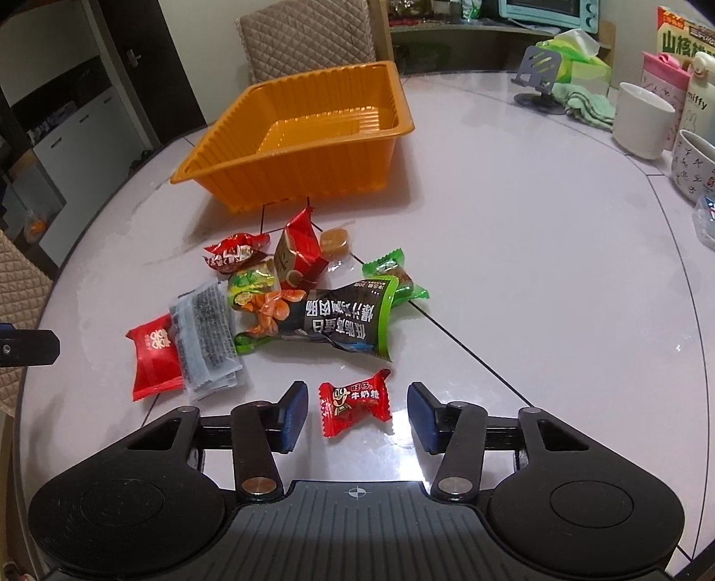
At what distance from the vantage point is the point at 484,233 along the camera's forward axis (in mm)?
241

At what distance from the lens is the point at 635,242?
211 millimetres

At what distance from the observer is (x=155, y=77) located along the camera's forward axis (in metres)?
1.986

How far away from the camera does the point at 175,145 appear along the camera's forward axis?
497 millimetres

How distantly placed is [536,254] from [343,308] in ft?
0.499

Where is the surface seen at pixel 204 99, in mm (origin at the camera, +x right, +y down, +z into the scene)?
(-649, -894, 1111)

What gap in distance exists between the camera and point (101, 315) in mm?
266

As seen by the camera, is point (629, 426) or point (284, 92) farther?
point (284, 92)

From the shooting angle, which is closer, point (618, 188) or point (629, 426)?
point (629, 426)

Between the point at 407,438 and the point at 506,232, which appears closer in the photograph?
the point at 407,438

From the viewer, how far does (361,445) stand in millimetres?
168

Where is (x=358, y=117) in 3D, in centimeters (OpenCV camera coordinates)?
(0.2, -25.8, 39.7)

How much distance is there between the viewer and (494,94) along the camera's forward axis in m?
0.411

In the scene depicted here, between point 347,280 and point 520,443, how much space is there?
17.6 cm

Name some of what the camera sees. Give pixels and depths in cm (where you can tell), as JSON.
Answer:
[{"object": "patterned cup", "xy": [695, 165]}, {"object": "white mug", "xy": [641, 120]}, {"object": "small red milk candy", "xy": [355, 402], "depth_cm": 16.2}, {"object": "empty orange plastic tray", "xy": [294, 165], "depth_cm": 25.8}, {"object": "green cloth", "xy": [586, 104], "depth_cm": 31.9}, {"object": "grey phone stand", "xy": [536, 80], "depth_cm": 33.6}]

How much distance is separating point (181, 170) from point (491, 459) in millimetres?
327

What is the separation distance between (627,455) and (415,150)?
333 mm

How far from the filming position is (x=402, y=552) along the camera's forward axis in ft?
0.135
